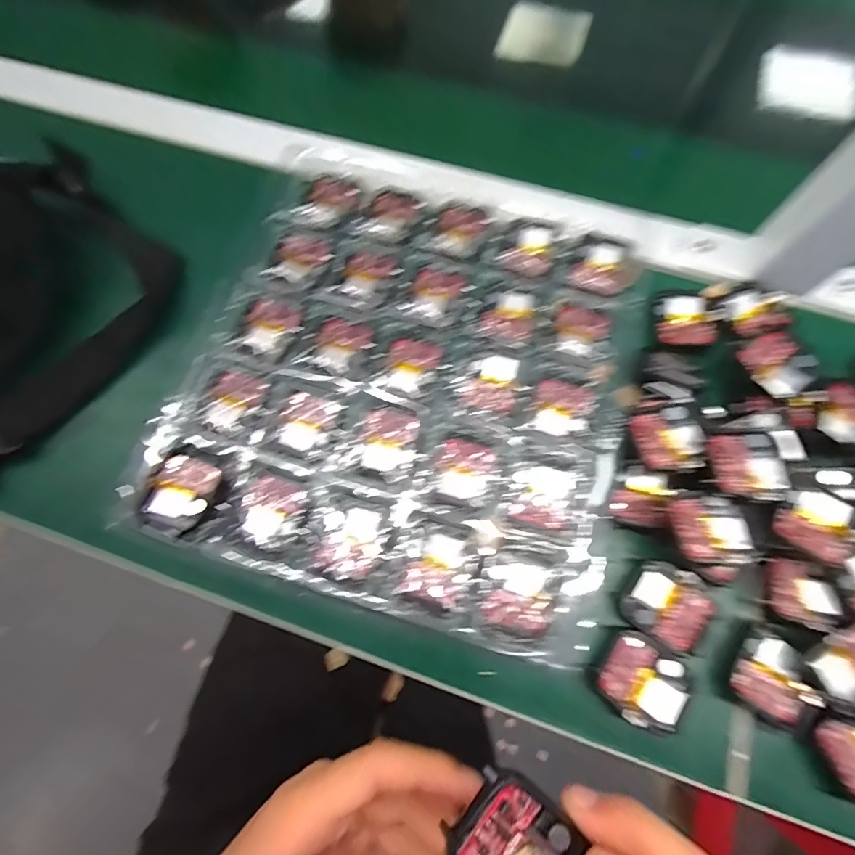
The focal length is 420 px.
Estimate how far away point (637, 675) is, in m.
0.208
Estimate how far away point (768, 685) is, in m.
0.208
